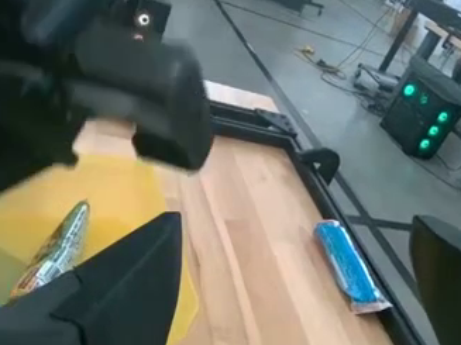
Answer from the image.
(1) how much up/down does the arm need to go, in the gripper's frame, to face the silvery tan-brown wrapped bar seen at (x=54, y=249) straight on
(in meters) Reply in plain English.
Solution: In the wrist view, the vertical jog that puts the tool tip in line with the silvery tan-brown wrapped bar seen at (x=54, y=249) is 0.129 m down.
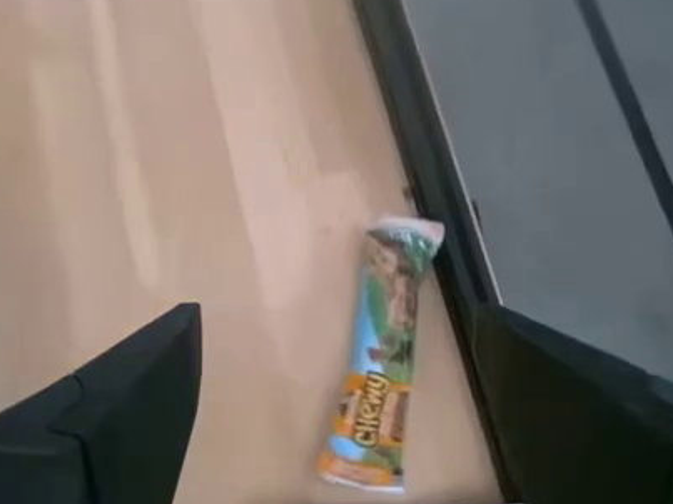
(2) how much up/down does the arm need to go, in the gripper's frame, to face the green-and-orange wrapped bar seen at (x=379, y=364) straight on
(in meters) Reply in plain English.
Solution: In the wrist view, the vertical jog that puts the tool tip in line with the green-and-orange wrapped bar seen at (x=379, y=364) is 0.093 m down.
